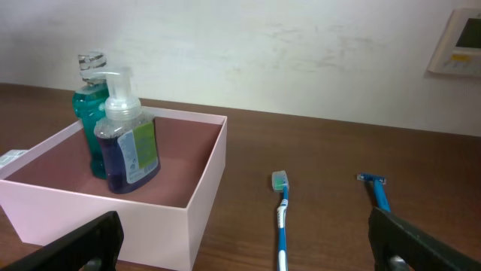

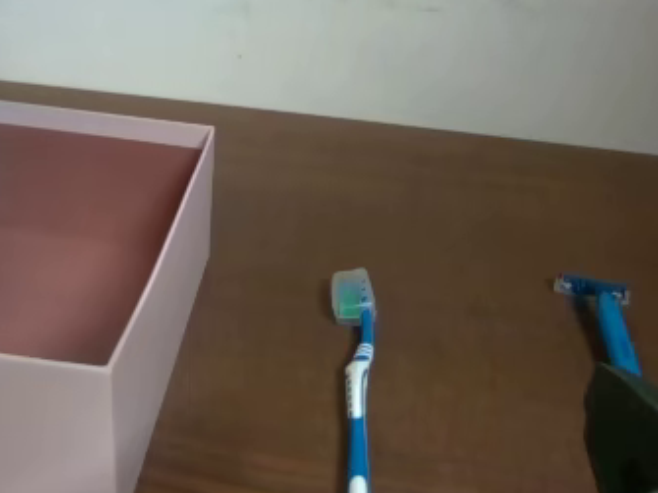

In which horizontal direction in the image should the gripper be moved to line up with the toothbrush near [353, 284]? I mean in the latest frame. right
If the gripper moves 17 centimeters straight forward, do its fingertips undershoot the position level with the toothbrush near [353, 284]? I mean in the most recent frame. Yes
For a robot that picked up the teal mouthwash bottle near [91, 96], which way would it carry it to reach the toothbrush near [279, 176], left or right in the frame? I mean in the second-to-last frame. right
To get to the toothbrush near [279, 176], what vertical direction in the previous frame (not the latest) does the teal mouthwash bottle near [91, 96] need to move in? down
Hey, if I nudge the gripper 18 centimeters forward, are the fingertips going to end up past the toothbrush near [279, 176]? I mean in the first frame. No
